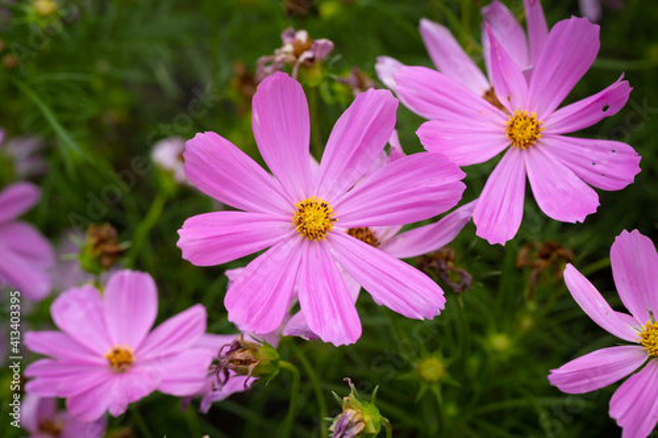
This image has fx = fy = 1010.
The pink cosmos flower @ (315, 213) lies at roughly 28.3 cm from the camera.
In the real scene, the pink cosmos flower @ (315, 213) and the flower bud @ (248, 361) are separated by 4.5 cm, point to point.
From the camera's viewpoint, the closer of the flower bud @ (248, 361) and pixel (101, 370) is the flower bud @ (248, 361).
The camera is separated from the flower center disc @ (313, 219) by 28.1 cm.
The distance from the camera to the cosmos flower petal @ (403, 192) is 27.6 cm.
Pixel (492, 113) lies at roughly 29.3 cm from the camera.
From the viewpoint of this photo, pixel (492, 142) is 28.7 cm away.
